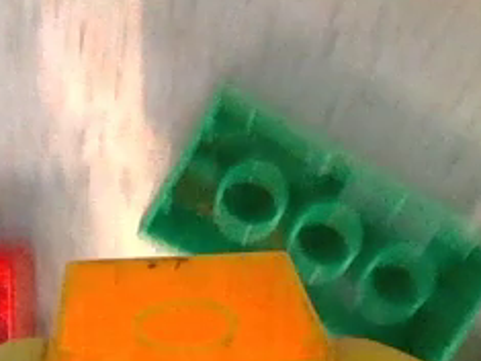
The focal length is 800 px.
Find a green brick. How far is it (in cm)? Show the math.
Position in the image: (391, 267)
Endpoints: (182, 158), (471, 320)
Span in the image = √((471 − 182)² + (320 − 158)²) = 331 px
Actual span ≈ 6.3 cm
Distance from the camera = focal length × actual span ÷ span in the image = 800 × 6.3 ÷ 331 = 15.2 cm
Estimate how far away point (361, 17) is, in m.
0.170
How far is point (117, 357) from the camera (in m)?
0.090
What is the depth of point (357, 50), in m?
0.170
